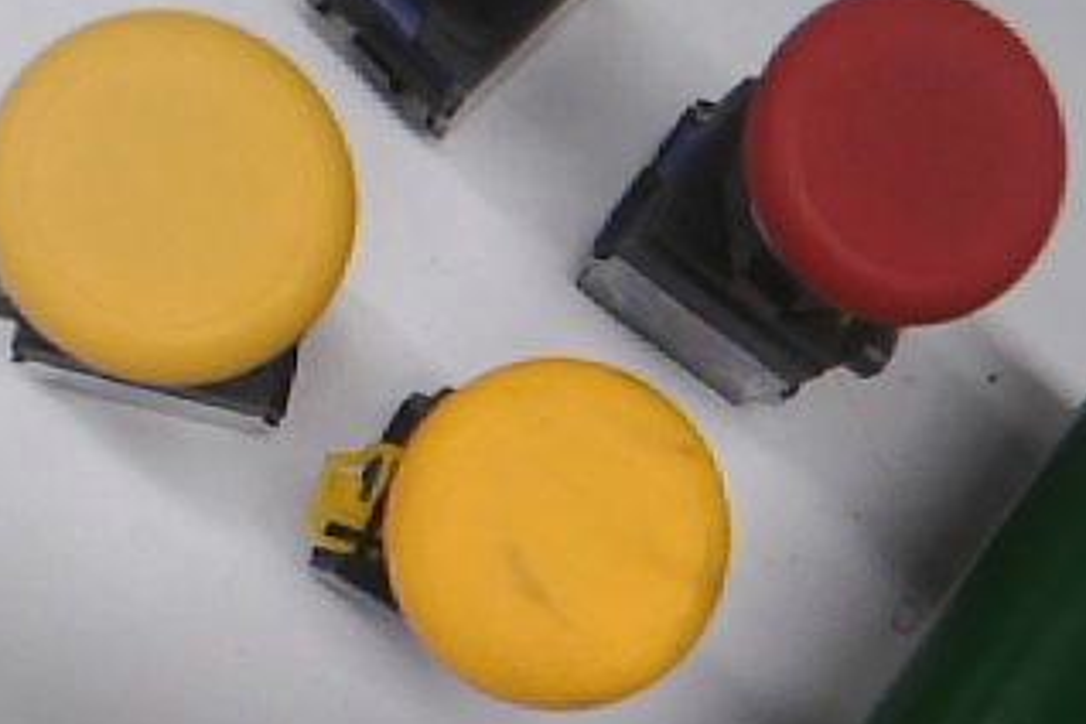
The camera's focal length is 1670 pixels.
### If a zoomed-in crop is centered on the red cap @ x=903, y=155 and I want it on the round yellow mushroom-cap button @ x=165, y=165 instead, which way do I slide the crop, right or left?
left

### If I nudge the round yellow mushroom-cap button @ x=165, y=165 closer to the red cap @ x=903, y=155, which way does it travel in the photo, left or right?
right

